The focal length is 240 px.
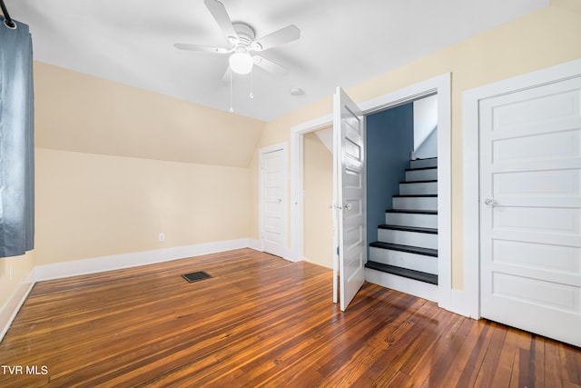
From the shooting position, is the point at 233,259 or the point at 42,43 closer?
the point at 42,43

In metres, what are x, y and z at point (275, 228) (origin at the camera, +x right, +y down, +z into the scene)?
(-0.26, 0.60, 4.10)

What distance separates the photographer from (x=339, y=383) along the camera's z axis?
1.30m

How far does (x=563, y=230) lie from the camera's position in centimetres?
164

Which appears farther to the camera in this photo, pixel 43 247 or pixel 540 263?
pixel 43 247

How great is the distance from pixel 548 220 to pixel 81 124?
4.72 meters

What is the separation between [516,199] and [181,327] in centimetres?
278

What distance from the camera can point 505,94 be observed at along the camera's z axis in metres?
1.83

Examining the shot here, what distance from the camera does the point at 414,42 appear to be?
6.81ft

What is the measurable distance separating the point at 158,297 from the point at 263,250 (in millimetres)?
2083

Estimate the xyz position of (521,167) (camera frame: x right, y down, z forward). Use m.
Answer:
(1.73, -0.20, 1.77)

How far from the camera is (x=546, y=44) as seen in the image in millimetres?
1683

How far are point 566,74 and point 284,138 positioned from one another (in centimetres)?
303

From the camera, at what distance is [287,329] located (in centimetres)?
183

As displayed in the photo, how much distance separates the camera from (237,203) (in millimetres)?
4625

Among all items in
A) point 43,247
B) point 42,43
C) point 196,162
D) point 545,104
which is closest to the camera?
point 545,104

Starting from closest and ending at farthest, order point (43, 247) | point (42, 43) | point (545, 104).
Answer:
point (545, 104) < point (42, 43) < point (43, 247)

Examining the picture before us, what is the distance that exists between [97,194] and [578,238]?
4885mm

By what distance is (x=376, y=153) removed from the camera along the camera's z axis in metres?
3.22

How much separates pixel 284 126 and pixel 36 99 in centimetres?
298

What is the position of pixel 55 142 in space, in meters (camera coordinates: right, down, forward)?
(-2.90, -0.64, 2.92)

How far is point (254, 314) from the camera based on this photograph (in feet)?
6.73

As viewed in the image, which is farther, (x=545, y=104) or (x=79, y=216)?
(x=79, y=216)
